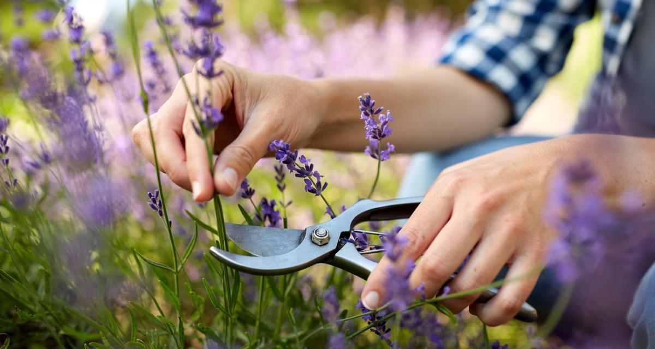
- What does the pruner metal blade @ <275, 250> measure across? Give it in inches.
- 1.1 inches
- I want to know how far the pruner metal blade @ <275, 250> is from the camera. Give it in inches.
- 16.8 inches
- The pruner metal blade @ <275, 250> — how long is it? Give it in inches.
- 2.9 inches
- The pruning shears @ <325, 246> — real length? Give it in inches.
- 7.6 inches
- How far away does the pruning shears @ <325, 246> sit from the point where this was shot? Give it in inches.
- 17.0 inches
